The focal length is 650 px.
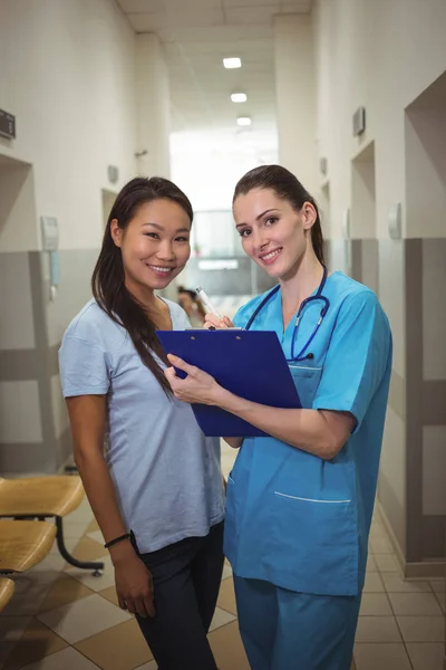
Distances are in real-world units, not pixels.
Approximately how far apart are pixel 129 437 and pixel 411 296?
1.80m

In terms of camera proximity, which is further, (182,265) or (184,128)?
(184,128)

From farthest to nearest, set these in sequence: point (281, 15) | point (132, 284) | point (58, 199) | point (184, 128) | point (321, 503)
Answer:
point (184, 128)
point (281, 15)
point (58, 199)
point (132, 284)
point (321, 503)

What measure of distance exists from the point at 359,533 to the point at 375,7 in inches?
119

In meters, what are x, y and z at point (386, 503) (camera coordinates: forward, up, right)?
(3.56, -0.92, 0.90)

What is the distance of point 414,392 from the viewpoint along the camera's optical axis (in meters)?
2.92

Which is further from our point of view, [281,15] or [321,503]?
[281,15]

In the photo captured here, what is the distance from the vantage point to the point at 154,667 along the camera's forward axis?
238 centimetres

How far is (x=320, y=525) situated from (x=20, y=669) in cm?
165

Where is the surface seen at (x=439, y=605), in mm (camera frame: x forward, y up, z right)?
(2783, -1161, 931)

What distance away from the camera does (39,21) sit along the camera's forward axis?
4.05m

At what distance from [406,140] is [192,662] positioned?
2277mm

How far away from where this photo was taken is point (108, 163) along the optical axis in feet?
19.3

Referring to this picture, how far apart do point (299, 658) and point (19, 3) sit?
374 centimetres

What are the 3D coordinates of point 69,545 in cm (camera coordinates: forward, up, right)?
(349, -113, -82)

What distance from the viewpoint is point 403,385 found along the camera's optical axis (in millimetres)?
2975

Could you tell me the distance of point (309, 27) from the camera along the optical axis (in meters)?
6.81

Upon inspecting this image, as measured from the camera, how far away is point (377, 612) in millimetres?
2736

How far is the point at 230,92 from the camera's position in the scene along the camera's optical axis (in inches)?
381

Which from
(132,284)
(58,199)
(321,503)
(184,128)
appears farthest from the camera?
(184,128)

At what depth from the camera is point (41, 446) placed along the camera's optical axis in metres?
4.20

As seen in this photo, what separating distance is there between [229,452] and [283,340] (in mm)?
3884

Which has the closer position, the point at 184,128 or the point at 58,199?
the point at 58,199
